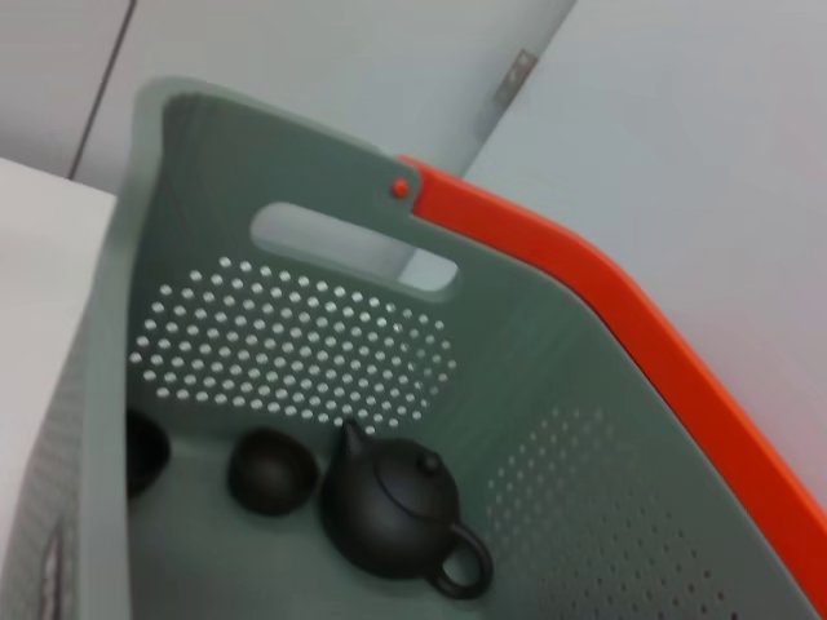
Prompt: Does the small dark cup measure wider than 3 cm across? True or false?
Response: true

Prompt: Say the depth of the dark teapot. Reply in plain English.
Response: I'd estimate 40.6 cm.

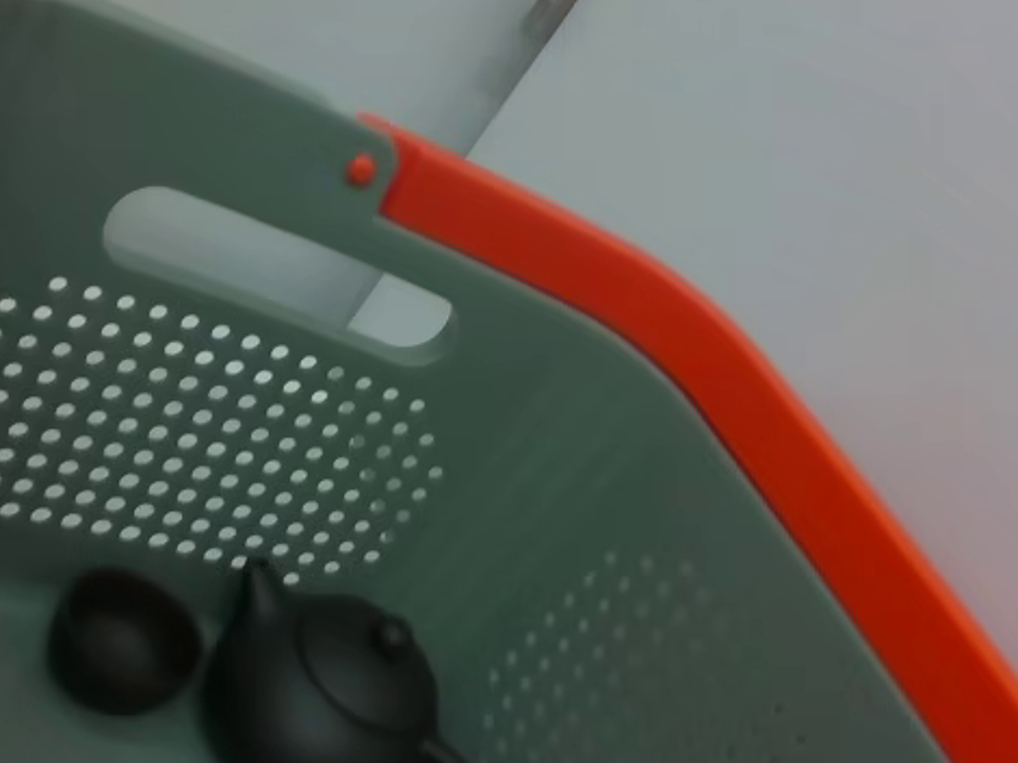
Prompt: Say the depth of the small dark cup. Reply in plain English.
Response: I'd estimate 41.3 cm.

